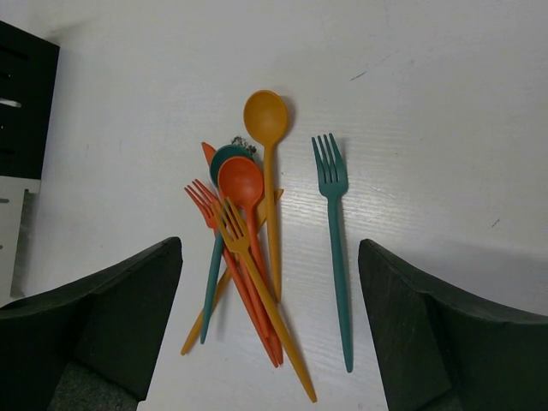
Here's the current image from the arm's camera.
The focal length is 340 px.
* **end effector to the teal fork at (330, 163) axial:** 0.111 m
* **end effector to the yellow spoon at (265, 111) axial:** 0.160 m
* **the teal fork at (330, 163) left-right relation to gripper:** right
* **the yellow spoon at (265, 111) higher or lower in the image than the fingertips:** higher
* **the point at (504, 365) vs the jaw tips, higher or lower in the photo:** lower
